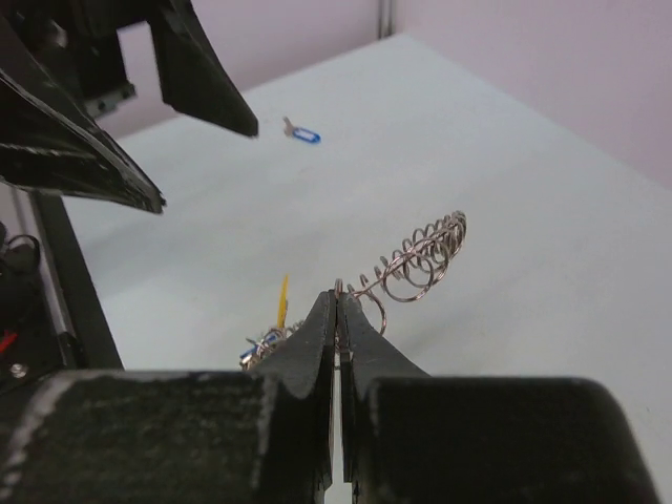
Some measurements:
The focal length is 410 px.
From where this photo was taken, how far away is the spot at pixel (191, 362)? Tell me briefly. Roughly 43.2cm from the viewpoint.
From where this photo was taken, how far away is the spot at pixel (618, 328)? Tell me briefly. Roughly 43.9cm from the viewpoint.
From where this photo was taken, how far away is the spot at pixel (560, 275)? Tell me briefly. Roughly 48.2cm from the viewpoint.
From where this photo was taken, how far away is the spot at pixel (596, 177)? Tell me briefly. Roughly 57.0cm from the viewpoint.
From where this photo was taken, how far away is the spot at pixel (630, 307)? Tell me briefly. Roughly 45.2cm from the viewpoint.
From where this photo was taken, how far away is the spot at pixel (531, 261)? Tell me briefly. Roughly 49.5cm from the viewpoint.
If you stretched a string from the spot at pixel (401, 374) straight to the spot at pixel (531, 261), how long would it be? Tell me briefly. About 47.4cm, straight-line.
